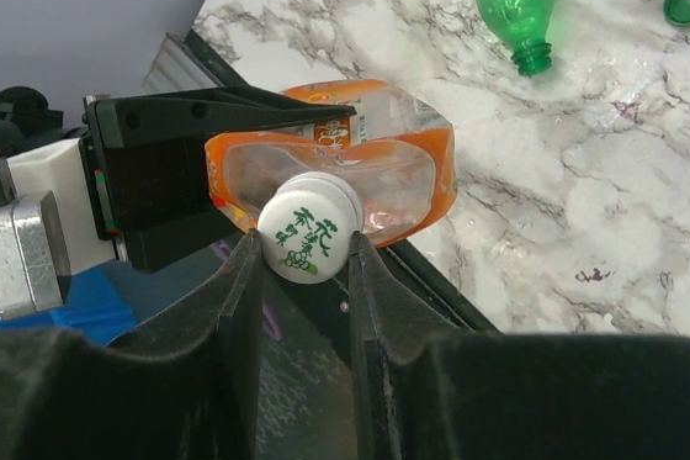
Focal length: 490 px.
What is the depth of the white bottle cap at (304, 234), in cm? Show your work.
Actual size ≈ 3.5 cm
Opposite edges: (283, 277), (334, 175)
Apparent size = √((334 − 283)² + (277 − 175)²) = 114 px
Depth = focal length × actual size ÷ apparent size = 490 × 3.5 ÷ 114 = 15.0 cm
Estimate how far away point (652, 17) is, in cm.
37.2
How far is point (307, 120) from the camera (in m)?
0.251
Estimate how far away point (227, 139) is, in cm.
20.4
